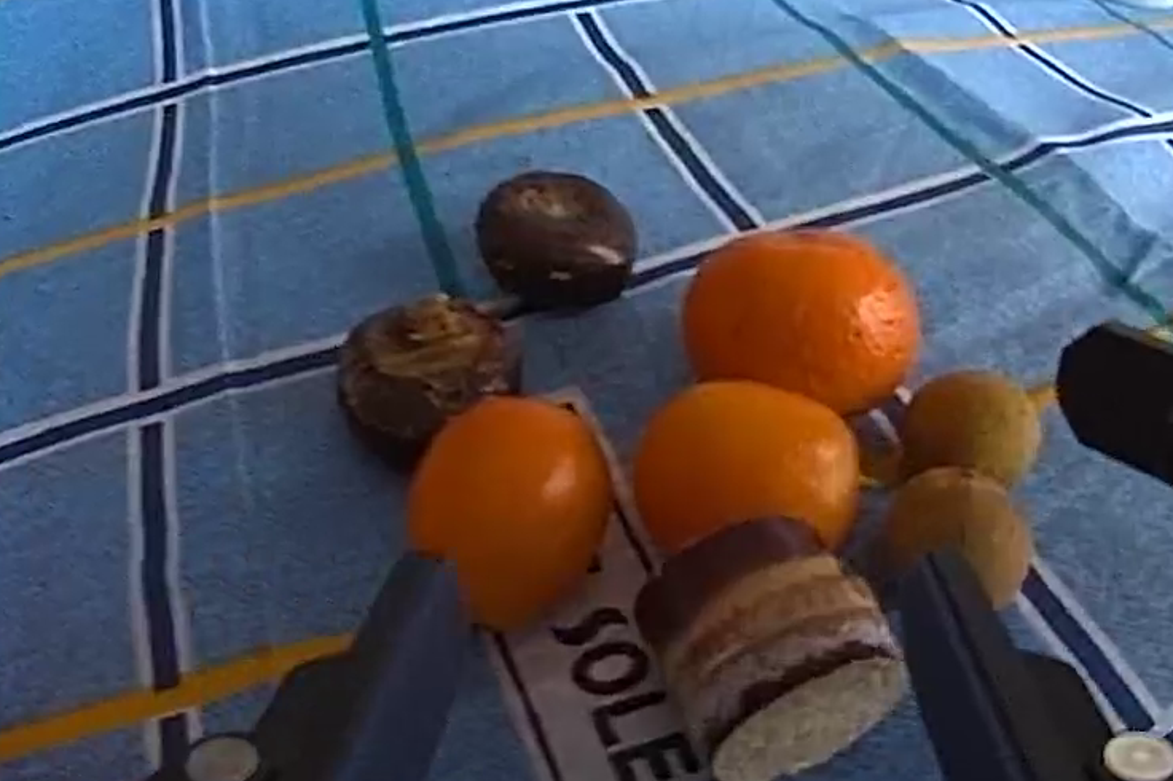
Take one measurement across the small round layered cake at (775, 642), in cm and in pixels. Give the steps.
Actual size ≈ 3.3 cm
Opposite edges: (672, 697), (871, 591)
Size in pixels = √((871 − 672)² + (697 − 591)²) = 225 px
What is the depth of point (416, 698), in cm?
9.4
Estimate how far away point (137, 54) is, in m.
0.311
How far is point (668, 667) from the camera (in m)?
0.140
